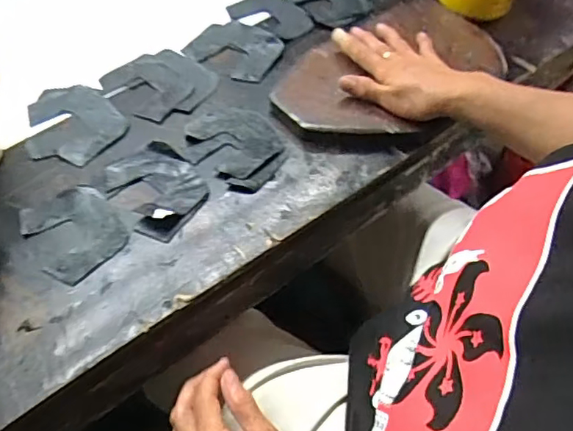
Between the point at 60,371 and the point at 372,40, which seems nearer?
the point at 60,371

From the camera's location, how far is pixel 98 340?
0.455 m

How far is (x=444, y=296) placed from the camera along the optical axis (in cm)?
32.6

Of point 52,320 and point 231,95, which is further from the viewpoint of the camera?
point 231,95

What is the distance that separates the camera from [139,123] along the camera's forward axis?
23.60 inches

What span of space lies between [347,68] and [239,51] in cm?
13.6

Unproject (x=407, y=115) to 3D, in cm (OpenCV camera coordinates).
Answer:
(12.1, -10.1, 57.2)

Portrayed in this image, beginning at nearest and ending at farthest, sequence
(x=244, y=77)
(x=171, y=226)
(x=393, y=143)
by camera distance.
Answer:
(x=171, y=226) → (x=393, y=143) → (x=244, y=77)

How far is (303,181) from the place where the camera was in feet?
1.854

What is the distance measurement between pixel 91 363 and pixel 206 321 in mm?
109

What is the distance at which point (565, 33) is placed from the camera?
695 millimetres

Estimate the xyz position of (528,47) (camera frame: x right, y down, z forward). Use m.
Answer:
(0.290, -0.201, 0.686)

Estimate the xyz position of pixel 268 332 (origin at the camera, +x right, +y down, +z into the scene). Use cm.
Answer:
(-1.9, 12.1, 59.4)

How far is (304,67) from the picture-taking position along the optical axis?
2.073 ft

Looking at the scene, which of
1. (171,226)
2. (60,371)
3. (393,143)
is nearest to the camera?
(60,371)

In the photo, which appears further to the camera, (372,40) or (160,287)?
(372,40)

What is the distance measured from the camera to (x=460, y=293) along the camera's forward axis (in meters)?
0.310

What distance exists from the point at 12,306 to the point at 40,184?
0.132 meters

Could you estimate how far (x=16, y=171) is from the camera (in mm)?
560

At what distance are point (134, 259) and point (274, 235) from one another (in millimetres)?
127

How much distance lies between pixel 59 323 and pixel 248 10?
0.447m

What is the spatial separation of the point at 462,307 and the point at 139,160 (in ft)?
1.216

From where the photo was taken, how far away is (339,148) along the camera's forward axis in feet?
1.921
